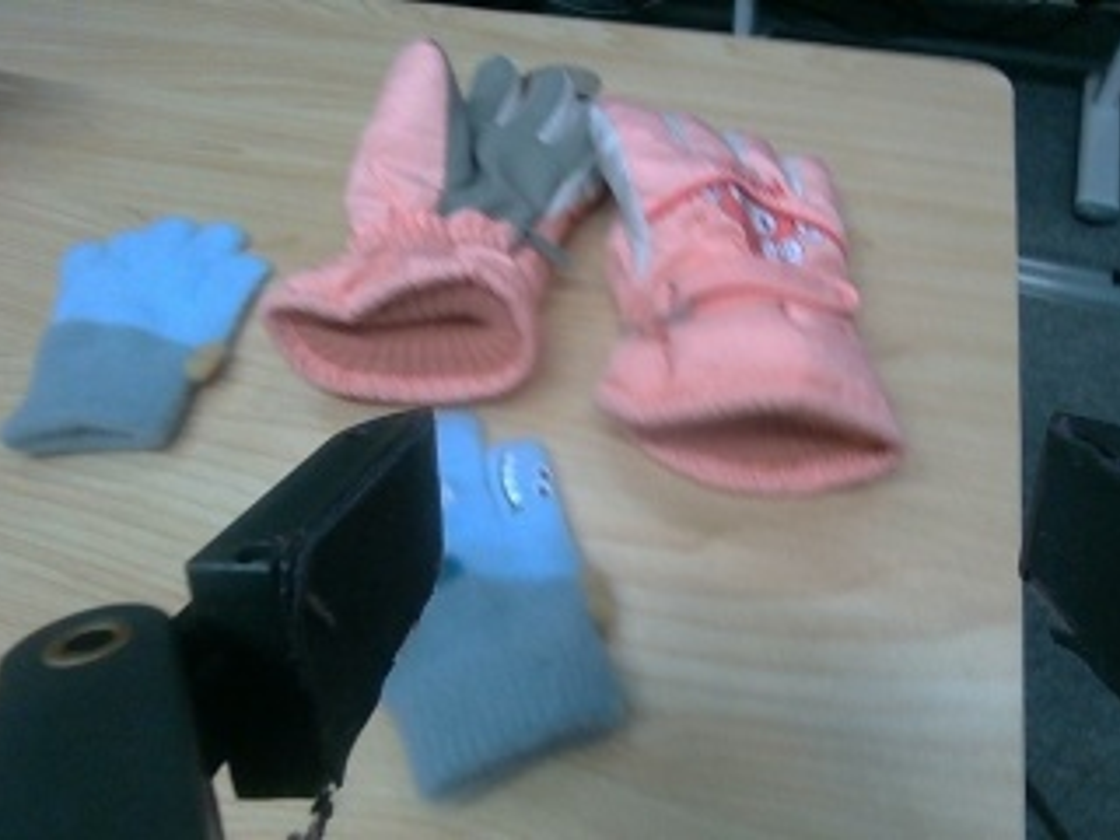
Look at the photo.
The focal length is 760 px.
### Would a person facing the camera see the pink ski glove at (x=743, y=393) to the right of the blue shark glove at (x=502, y=687)?
no

### After a pan to centre the pink ski glove at (x=743, y=393) that goes twice as far as needed, on which side of centre does the pink ski glove at (x=743, y=393) end up, left or right?
left

